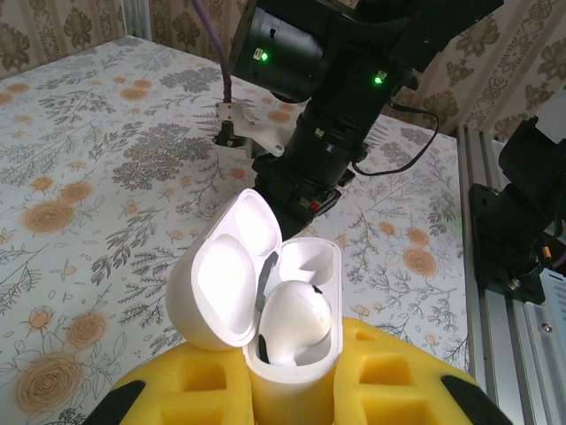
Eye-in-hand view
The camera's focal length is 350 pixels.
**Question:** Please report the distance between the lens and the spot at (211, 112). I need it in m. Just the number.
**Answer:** 0.556

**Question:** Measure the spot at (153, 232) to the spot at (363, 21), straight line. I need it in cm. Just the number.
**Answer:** 27.4

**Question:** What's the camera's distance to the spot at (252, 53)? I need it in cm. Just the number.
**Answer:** 22.2

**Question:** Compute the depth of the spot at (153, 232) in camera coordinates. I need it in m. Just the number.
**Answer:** 0.358

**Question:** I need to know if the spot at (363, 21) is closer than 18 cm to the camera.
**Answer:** no

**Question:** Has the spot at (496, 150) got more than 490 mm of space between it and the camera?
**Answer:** yes

